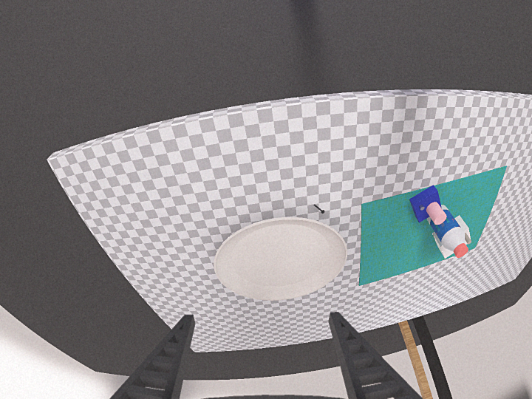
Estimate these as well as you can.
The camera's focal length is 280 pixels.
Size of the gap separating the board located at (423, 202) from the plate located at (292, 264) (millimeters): 154 mm
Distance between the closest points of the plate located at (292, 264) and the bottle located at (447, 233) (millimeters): 198 mm
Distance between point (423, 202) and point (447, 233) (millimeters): 84 mm
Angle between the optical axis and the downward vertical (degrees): 40 degrees
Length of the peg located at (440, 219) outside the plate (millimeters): 35 mm
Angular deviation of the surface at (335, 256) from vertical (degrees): 66 degrees
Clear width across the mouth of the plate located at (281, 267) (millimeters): 272 mm
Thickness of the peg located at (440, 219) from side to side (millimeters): 29 mm
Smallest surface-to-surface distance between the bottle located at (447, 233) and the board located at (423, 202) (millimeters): 6 mm
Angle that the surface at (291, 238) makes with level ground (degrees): 0 degrees
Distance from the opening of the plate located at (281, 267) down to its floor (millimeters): 20 mm
